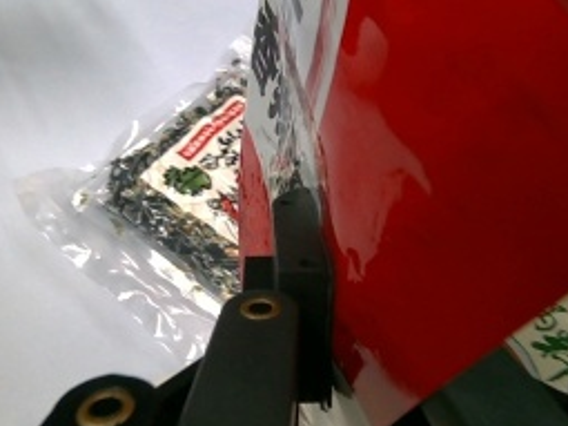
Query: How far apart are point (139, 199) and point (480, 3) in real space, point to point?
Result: 0.327m
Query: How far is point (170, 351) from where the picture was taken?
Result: 0.306m
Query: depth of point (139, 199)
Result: 0.348m
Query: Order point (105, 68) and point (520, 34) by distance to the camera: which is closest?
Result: Point (520, 34)
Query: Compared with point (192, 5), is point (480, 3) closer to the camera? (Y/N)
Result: Y
